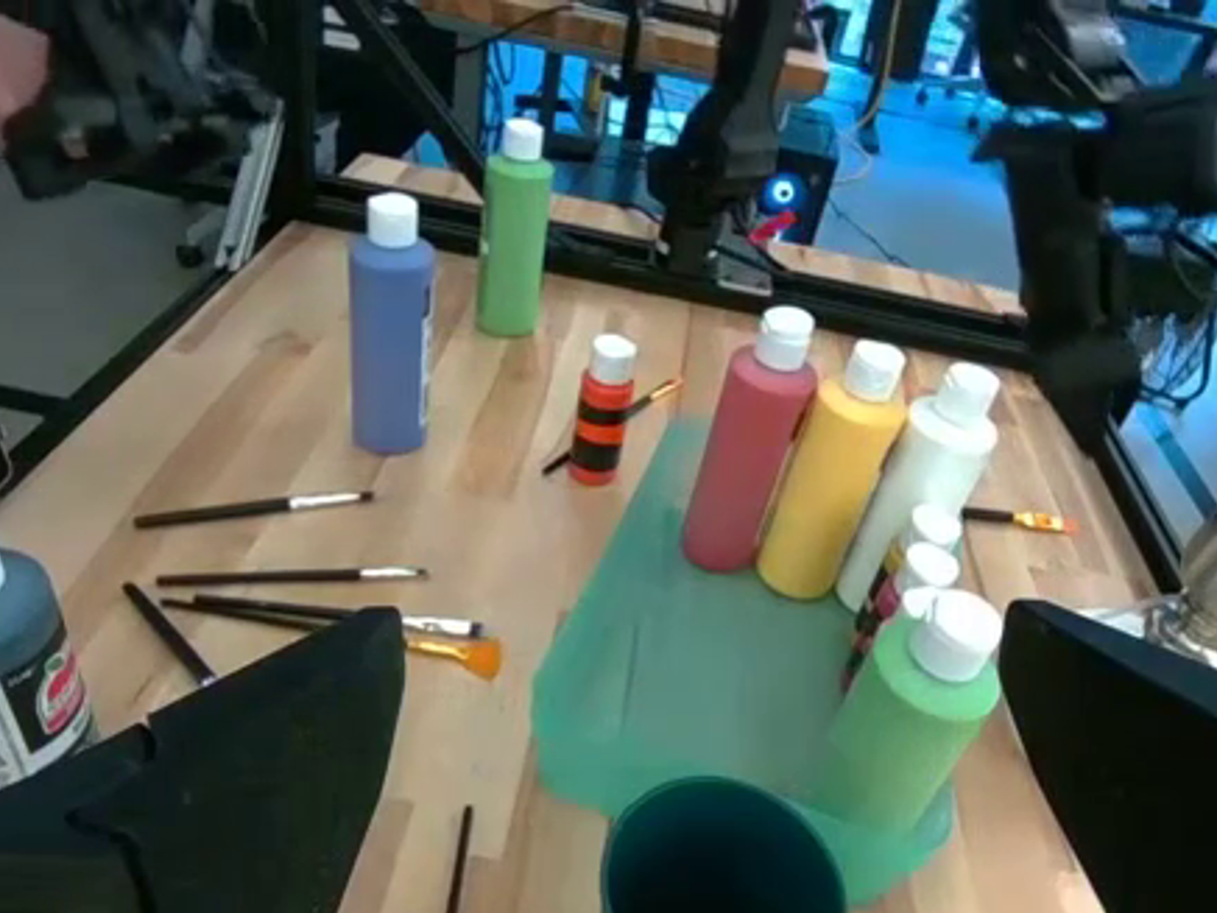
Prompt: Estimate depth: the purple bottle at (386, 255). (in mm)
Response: 511

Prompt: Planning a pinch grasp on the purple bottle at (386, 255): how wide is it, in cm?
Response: 4.5

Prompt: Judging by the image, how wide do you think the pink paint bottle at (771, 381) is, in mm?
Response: 45

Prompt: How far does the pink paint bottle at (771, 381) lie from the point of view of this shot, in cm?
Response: 47.6

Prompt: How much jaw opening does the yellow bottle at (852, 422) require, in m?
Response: 0.045

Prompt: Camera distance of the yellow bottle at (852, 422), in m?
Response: 0.472

